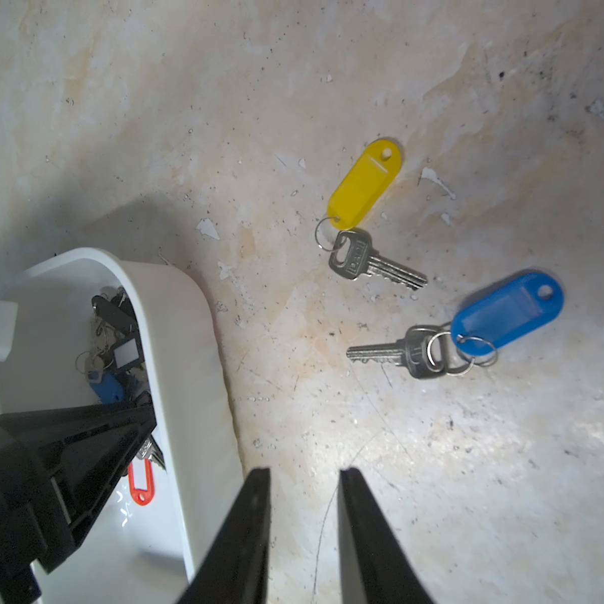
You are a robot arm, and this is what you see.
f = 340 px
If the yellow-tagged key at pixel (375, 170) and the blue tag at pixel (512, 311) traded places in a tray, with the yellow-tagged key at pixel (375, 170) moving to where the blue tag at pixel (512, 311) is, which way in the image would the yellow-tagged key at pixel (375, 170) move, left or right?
right

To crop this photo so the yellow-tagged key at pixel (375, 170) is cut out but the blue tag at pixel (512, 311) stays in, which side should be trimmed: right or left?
left

